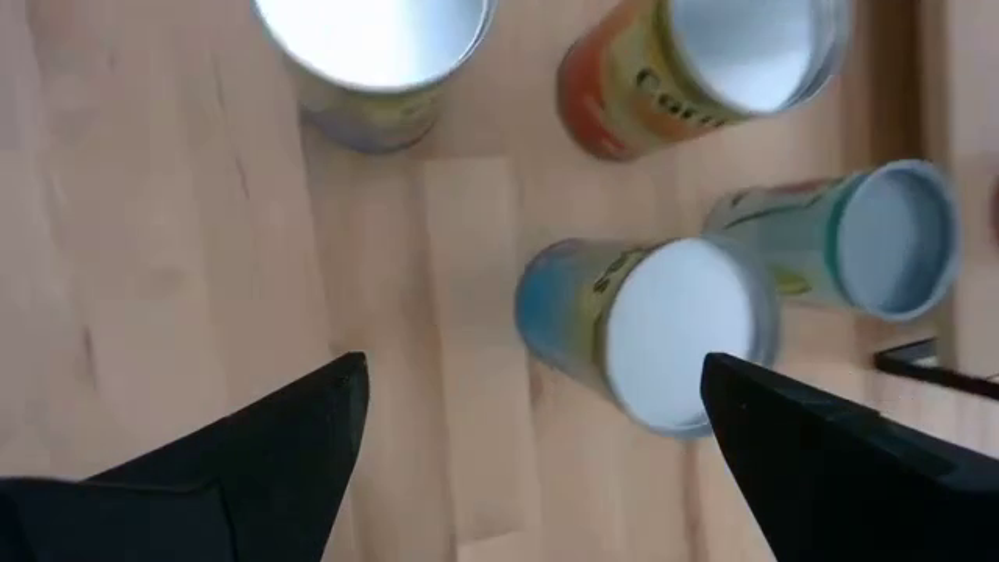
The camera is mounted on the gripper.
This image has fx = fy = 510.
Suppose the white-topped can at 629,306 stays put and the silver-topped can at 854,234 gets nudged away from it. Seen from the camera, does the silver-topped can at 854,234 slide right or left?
right

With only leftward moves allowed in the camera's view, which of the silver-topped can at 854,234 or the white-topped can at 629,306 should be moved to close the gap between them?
the silver-topped can

